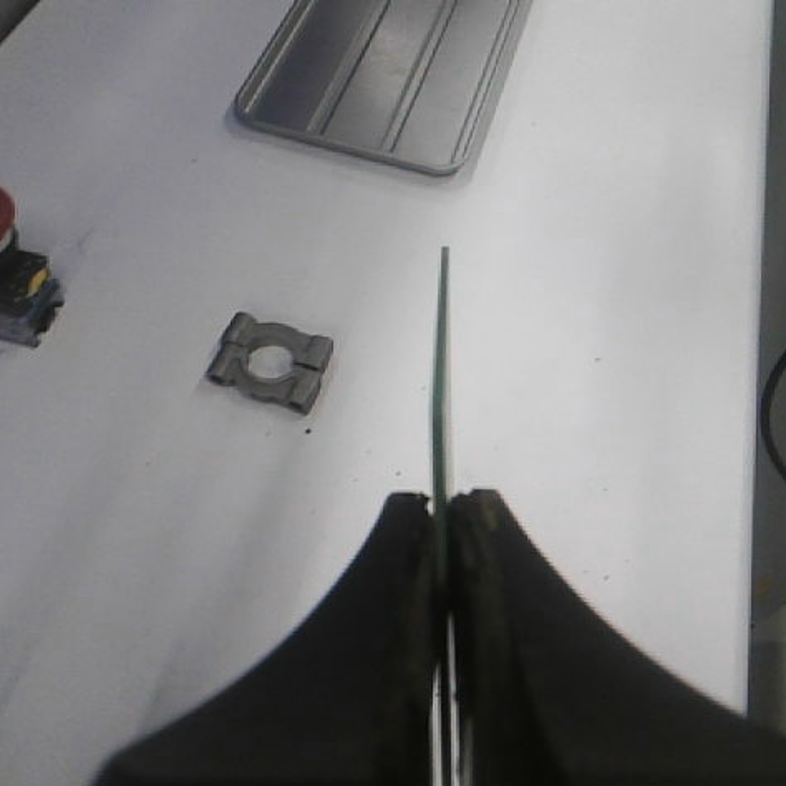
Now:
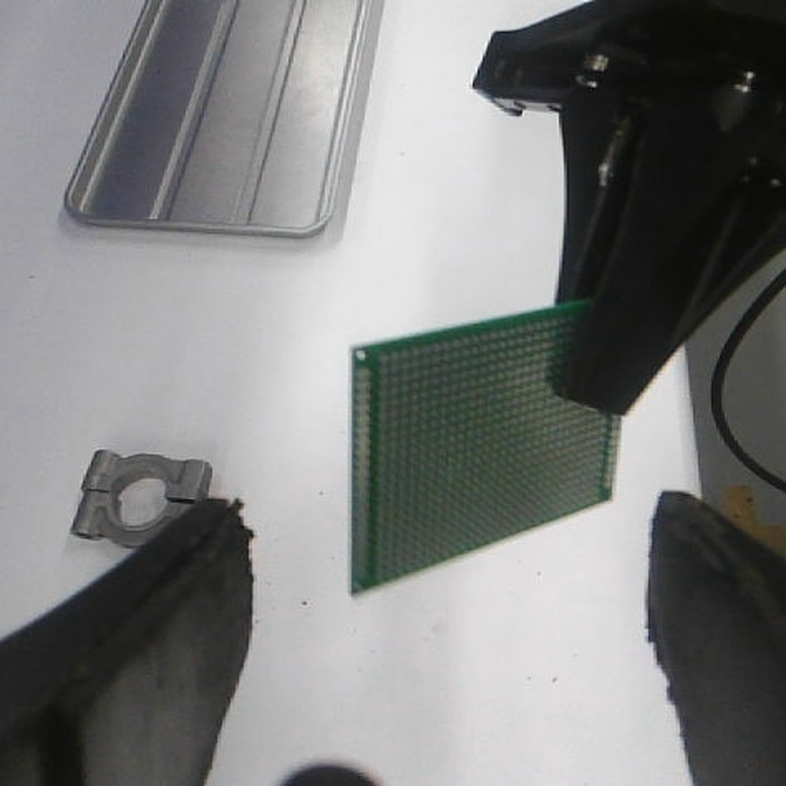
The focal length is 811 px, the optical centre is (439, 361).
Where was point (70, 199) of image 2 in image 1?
[239, 102]
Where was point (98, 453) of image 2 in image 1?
[239, 314]
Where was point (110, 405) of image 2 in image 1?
[250, 279]
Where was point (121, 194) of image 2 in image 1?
[282, 107]
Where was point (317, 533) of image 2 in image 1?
[417, 419]
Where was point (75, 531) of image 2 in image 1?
[210, 374]
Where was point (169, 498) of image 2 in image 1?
[296, 363]
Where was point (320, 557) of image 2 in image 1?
[418, 440]
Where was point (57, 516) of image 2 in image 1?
[193, 359]
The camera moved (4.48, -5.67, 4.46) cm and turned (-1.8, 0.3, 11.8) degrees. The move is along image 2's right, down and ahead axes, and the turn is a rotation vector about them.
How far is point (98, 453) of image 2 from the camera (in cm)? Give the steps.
Match in image 1: (239, 314)
Lens distortion: small
With the camera's turn undone = (239, 314) rotated by (1.8, -0.3, -11.8) degrees = (226, 331)
Shift in x = 226 - 98 = 128 px
Pixels from centre = 226 - 439 = -213 px
Depth = (focal length · move right - pixels from centre · move ahead) / shift = (811 · 4.48 - (-213) · 4.46) / 128 = (3633.28 - (-949.98)) / 128 = 4583.26 / 128 = 35.8 cm
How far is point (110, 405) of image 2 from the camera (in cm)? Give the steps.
Match in image 1: (250, 279)
Lens distortion: small
With the camera's turn undone = (250, 279) rotated by (1.8, -0.3, -11.8) degrees = (230, 294)
Shift in x = 230 - 110 = 120 px
Pixels from centre = 230 - 439 = -209 px
Depth = (focal length · move right - pixels from centre · move ahead) / shift = (811 · 4.48 - (-209) · 4.46) / 120 = (3633.28 - (-932.14)) / 120 = 4565.42 / 120 = 38.0 cm
